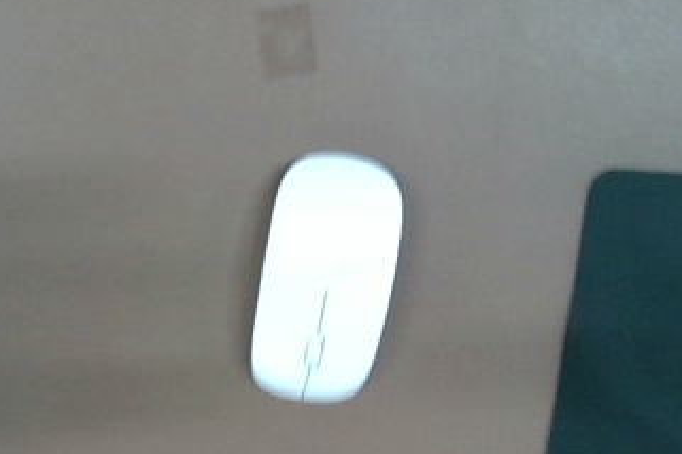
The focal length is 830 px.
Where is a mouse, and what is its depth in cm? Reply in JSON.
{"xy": [334, 238], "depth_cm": 36.5}
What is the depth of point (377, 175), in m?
0.363
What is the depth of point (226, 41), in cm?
35.8
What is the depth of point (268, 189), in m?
0.374
